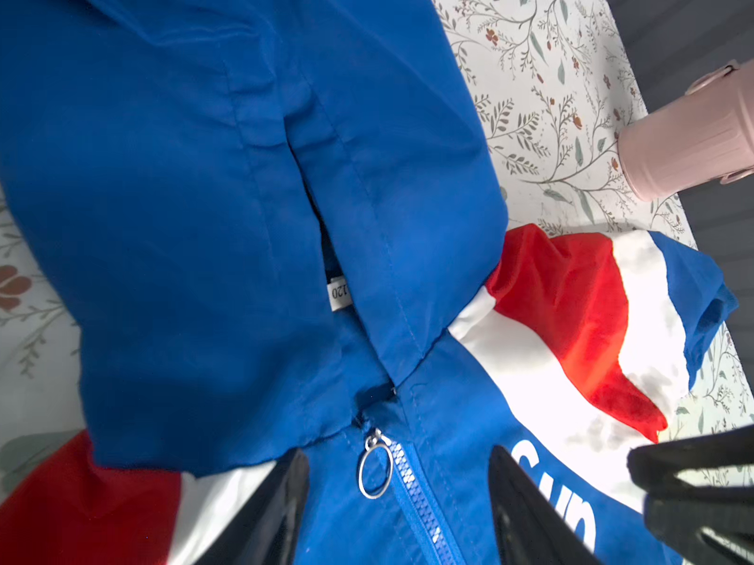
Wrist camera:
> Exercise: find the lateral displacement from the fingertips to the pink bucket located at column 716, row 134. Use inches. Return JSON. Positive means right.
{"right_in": 12.2}
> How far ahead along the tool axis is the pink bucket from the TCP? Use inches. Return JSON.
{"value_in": 10.6}
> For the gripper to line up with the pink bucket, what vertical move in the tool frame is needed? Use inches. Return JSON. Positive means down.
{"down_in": -2.7}
